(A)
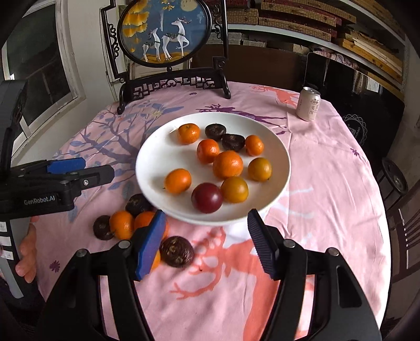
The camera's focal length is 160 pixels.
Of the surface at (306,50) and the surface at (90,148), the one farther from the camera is the surface at (306,50).
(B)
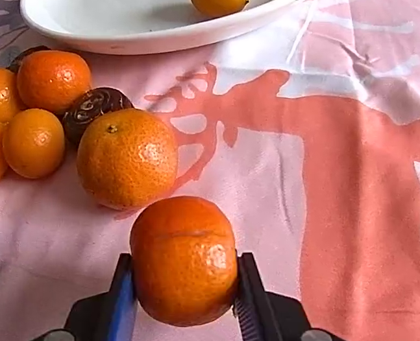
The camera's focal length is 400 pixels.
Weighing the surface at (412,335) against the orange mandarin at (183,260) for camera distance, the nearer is the orange mandarin at (183,260).
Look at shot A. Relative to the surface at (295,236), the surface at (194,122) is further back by 154 mm.
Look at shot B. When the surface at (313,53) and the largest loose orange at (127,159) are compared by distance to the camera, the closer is the largest loose orange at (127,159).
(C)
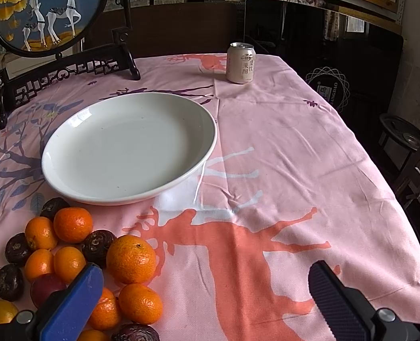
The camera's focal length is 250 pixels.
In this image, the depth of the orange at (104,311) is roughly 159 mm.
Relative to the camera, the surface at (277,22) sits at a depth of 1022 mm.
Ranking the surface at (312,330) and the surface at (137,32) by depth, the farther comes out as the surface at (137,32).
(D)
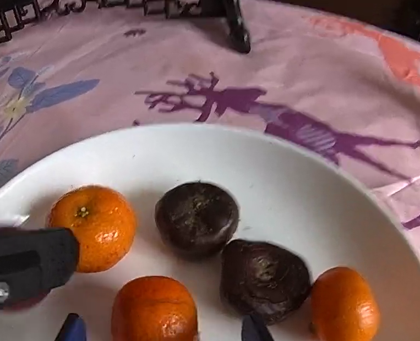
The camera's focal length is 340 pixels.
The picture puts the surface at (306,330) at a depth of 144 mm.
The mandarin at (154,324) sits 110 mm from the camera.
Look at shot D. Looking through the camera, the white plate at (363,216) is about 166 mm away.
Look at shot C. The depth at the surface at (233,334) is 174 mm.
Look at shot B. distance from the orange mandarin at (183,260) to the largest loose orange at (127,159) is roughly 65 mm
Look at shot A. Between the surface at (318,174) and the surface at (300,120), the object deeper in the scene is the surface at (300,120).
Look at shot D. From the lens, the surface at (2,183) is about 207 mm away.
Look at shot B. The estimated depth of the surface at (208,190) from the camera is 184 mm.
